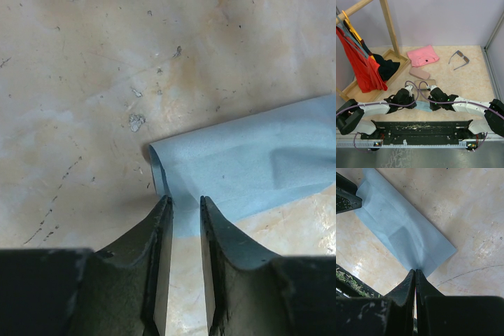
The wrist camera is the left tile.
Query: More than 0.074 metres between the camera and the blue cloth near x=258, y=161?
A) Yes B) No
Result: A) Yes
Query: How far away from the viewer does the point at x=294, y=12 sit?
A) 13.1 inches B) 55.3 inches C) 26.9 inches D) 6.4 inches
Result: D) 6.4 inches
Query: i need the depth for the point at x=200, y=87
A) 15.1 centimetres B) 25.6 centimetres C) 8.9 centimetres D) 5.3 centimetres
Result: A) 15.1 centimetres
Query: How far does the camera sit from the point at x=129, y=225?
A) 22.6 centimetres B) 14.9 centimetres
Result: B) 14.9 centimetres
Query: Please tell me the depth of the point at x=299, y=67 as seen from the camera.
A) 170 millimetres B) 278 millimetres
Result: A) 170 millimetres
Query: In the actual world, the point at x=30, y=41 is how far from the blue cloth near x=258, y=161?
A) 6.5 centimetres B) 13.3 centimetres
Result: B) 13.3 centimetres
